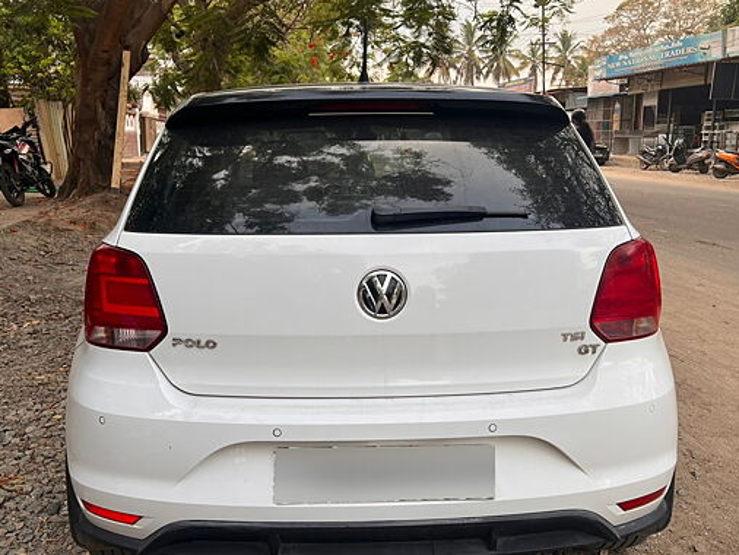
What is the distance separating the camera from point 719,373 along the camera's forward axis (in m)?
4.23

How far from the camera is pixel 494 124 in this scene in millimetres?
2102

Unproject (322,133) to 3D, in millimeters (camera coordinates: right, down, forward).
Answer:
(-140, -422, 2025)

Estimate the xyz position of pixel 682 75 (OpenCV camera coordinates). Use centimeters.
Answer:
(1247, -807, 2789)

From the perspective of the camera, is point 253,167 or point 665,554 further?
point 665,554

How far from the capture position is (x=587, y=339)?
1.88 m

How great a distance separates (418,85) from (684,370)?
285 cm

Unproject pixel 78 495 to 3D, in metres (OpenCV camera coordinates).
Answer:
(-0.80, 0.60, 1.91)

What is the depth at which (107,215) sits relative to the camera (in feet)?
29.2

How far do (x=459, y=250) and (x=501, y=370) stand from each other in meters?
0.33

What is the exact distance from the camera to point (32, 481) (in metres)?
2.78

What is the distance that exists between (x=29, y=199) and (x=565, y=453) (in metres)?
10.9

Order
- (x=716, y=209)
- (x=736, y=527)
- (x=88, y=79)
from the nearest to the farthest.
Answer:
(x=736, y=527), (x=88, y=79), (x=716, y=209)

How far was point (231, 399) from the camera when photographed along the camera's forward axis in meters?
1.78

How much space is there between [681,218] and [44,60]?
12.7m

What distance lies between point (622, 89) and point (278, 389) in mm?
34676

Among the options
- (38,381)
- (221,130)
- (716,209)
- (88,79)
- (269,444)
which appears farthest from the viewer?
(716,209)

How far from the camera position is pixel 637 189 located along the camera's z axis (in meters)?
16.9

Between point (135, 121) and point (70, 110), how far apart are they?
15.3m

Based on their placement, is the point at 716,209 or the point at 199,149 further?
the point at 716,209

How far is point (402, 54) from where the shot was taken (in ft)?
42.0

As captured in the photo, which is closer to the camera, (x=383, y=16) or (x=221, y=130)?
(x=221, y=130)

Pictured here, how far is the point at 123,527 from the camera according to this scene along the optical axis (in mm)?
1837
